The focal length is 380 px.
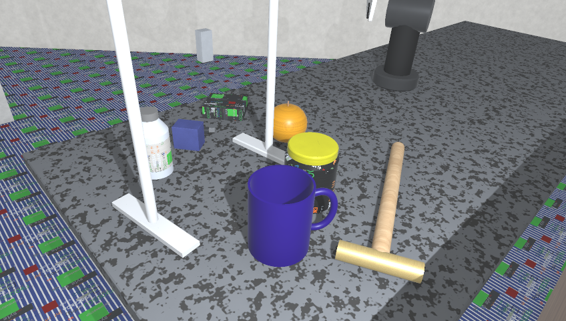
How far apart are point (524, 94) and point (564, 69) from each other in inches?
13.94

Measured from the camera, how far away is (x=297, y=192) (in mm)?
530

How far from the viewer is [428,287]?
48.5 cm

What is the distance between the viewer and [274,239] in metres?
0.475

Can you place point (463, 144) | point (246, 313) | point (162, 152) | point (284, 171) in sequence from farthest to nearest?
1. point (463, 144)
2. point (162, 152)
3. point (284, 171)
4. point (246, 313)

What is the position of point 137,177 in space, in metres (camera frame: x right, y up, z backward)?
(-0.248, -0.029, -0.650)

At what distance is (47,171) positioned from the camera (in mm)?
652

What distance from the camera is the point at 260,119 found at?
33.58 inches

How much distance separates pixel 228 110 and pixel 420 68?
68.5 cm

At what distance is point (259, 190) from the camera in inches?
20.51

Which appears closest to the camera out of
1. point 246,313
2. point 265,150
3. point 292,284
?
point 246,313

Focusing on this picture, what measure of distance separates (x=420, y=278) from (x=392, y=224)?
95 mm

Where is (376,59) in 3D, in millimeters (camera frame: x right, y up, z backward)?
(308, 332, -1255)

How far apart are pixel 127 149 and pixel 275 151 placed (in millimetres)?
280

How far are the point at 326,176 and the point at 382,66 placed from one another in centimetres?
64.8

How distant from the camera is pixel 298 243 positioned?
0.489 metres

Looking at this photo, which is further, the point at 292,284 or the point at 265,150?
the point at 265,150

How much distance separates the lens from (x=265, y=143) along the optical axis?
0.715 metres

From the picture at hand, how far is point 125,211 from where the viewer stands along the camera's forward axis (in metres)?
0.561

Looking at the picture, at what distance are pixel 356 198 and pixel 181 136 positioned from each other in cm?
33.8

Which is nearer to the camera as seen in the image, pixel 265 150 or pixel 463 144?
pixel 265 150

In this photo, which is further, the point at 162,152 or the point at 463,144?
the point at 463,144

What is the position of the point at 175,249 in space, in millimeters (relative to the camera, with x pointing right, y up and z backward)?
(-143, -118, -508)
